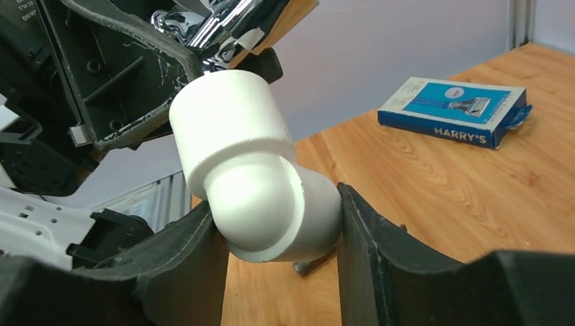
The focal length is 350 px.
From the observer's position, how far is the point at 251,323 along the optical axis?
1.337 ft

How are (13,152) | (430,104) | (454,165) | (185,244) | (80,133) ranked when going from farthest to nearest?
(430,104), (454,165), (13,152), (80,133), (185,244)

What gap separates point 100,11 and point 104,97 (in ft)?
0.126

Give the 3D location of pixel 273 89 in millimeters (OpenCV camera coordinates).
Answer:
(-27, -141, 663)

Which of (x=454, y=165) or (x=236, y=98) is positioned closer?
(x=236, y=98)

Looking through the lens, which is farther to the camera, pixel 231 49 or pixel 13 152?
pixel 13 152

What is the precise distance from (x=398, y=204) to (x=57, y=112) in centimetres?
39.8

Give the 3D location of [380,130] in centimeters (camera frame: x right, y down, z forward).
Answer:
(16.1, -5.8, 60.6)

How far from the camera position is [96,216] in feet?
1.286

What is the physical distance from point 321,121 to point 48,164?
20.76 inches

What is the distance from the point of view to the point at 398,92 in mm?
615

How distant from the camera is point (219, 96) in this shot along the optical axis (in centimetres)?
10.5

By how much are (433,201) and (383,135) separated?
172 mm

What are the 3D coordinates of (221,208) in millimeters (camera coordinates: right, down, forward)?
(-19, 13, 99)

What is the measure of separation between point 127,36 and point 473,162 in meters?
0.472

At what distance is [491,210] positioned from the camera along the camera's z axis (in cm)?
41.6

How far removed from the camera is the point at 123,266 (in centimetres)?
6.7

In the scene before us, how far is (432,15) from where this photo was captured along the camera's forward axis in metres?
0.648

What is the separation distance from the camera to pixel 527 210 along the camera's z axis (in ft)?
1.313

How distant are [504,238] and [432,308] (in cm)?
40.1

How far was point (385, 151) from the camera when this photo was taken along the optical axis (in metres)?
0.561

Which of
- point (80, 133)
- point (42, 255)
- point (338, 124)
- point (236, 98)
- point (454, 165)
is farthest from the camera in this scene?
point (338, 124)
